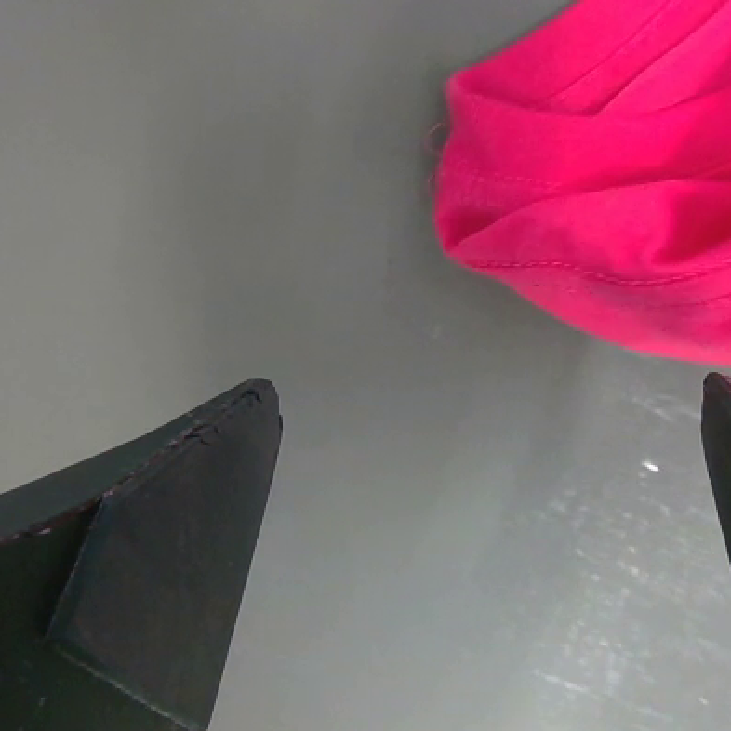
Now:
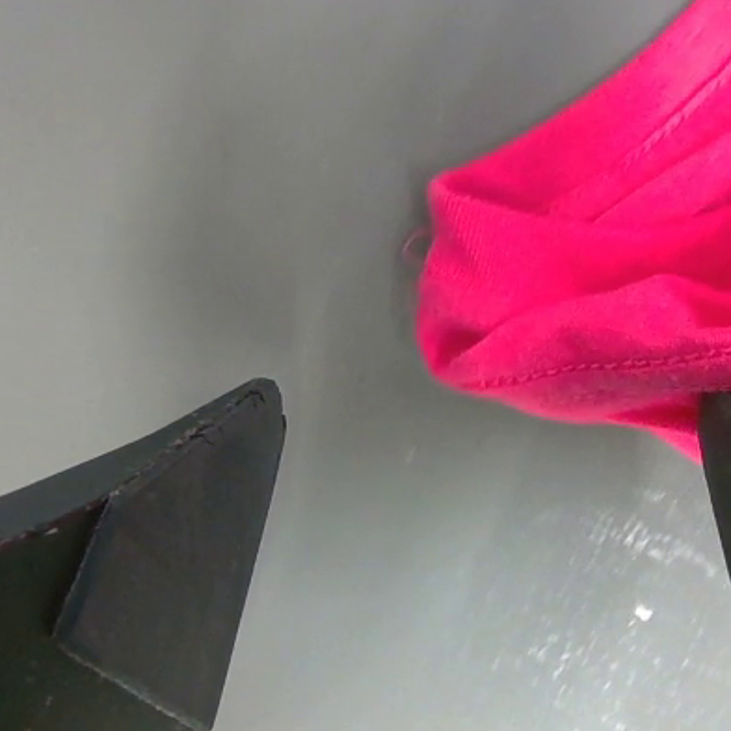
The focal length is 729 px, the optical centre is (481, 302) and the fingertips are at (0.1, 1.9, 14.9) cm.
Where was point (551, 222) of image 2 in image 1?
[553, 116]
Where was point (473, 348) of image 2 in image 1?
[481, 237]
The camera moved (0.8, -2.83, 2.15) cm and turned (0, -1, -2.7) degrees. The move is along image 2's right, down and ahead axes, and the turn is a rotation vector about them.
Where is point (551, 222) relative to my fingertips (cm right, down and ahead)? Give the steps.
Match in image 1: (553, 116)
Lens distortion: small
With the camera's turn undone = (553, 116) rotated by (0, 1, 2.7) degrees = (575, 120)
Disparity in y = 120 - 222 = -102 px
Pixels from centre = 120 - 302 = -182 px
Depth = (focal length * move down - pixels from centre * move ahead) / disparity = (729 * (-2.83) - (-182) * 2.15) / (-102) = (-2063.07 - (-391.3)) / (-102) = -1671.77 / (-102) = 16.4 cm
Right of the camera = (x - centre x) * depth / focal length = (551 - 481) * 16.4 / 729 = 1.6 cm
Down from the camera = (y - centre y) * depth / focal length = (222 - 302) * 16.4 / 729 = -1.8 cm
From the fingertips = (right, down, depth) - fingertips = (1.6, -1.8, 16.4) - (0.1, 1.9, 14.9) = (1.5, -3.7, 1.5) cm
Would closing now pinch that exact spot? no
